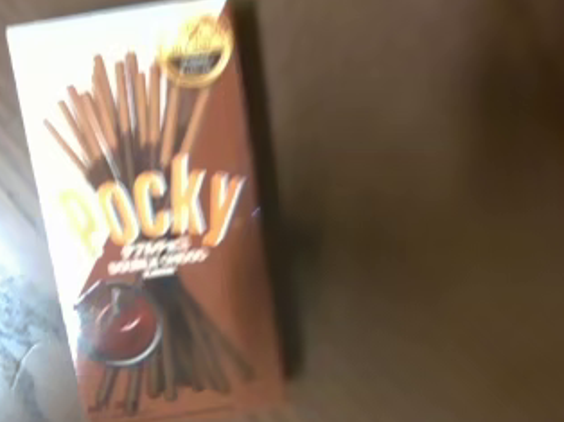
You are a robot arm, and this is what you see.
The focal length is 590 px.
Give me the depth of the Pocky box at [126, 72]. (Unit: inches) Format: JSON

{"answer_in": 7.7}

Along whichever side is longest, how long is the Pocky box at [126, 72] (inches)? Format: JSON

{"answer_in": 5.7}

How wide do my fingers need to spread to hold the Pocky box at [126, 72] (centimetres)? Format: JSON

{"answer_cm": 7.4}

